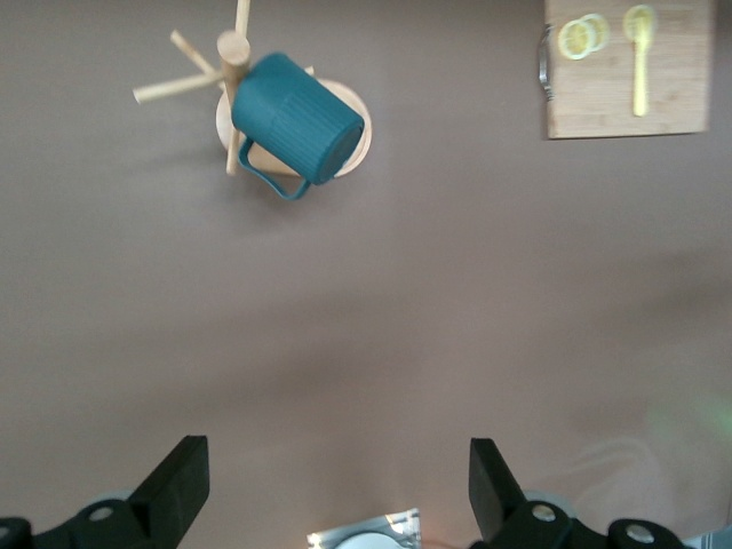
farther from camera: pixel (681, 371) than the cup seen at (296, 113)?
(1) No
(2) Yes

(2) Yes

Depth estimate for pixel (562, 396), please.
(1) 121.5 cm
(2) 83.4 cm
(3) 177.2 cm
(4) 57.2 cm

(2) 83.4 cm

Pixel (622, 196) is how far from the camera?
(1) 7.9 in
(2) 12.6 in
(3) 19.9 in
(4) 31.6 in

(4) 31.6 in

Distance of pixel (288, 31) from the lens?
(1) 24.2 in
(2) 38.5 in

(1) 24.2 in

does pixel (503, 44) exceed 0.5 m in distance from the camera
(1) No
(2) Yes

(2) Yes

